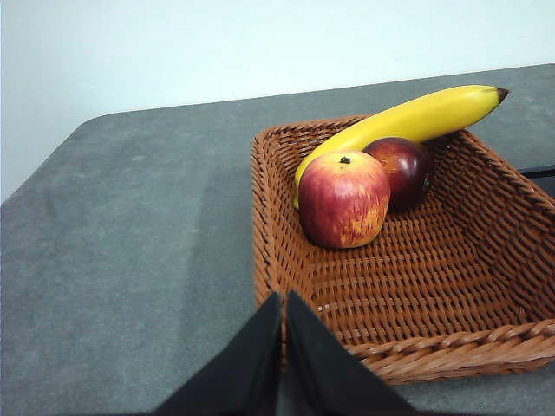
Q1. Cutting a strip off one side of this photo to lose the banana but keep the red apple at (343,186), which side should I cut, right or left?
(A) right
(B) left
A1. (A)

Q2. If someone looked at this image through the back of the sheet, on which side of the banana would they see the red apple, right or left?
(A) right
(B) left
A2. (A)

